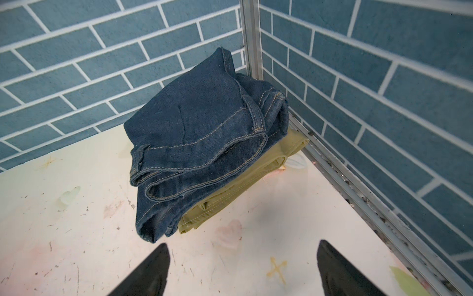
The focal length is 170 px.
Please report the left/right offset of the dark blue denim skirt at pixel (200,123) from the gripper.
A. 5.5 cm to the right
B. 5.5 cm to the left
B
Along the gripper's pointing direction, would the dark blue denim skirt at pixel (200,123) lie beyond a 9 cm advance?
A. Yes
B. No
A
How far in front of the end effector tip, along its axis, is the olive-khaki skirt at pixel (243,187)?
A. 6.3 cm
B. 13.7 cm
B
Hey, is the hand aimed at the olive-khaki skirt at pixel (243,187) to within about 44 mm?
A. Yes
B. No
B
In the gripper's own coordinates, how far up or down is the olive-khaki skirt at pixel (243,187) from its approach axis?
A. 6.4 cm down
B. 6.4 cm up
A
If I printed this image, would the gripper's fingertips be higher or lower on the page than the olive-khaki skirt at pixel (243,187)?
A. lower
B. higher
A
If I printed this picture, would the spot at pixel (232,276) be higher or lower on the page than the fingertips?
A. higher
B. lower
B
